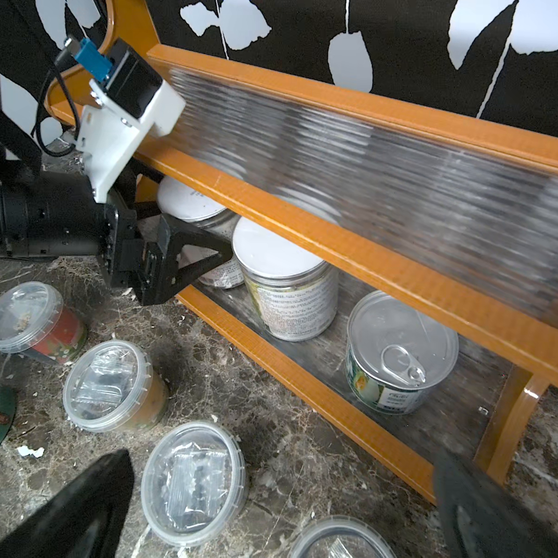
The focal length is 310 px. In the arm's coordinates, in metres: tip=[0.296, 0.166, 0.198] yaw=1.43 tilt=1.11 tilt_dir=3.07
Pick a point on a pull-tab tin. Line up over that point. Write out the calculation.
Pull-tab tin: at (401, 352)
Where the gripper would land: (313, 509)
Offset right in the picture ≈ 0.070 m
Offset up in the picture ≈ 0.081 m
Picture right, in the arm's axes = (cos(yaw), sin(yaw)) = (cos(1.43), sin(1.43)) = (0.140, 0.990)
Picture up, in the arm's axes = (-sin(yaw), cos(yaw)) = (-0.990, 0.140)
Move = offset right × picture right + offset up × picture up = 0.070 × (0.140, 0.990) + 0.081 × (-0.990, 0.140) = (-0.070, 0.081) m
Goal = tip + move = (0.296, 0.166) + (-0.070, 0.081) = (0.226, 0.247) m
Distance to move = √((-0.070)² + 0.081²) = 0.107 m
Lined up to begin with (within 0.02 m)? 0.107 ≥ 0.02, so no
